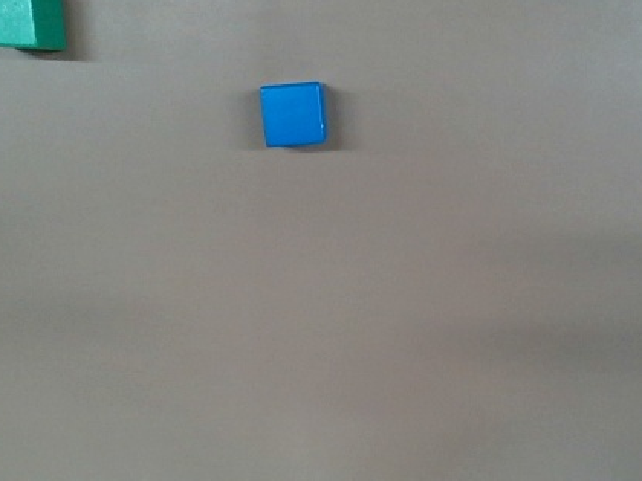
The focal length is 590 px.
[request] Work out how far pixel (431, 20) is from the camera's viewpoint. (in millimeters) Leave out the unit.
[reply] 523
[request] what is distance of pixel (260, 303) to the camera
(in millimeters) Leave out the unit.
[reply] 601
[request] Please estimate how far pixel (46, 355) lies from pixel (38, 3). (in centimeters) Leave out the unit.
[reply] 34.6
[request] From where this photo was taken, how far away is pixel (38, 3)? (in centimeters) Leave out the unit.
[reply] 50.8
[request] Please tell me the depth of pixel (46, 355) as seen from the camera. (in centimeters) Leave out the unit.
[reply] 63.5
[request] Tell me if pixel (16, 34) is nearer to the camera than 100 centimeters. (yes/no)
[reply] Yes.
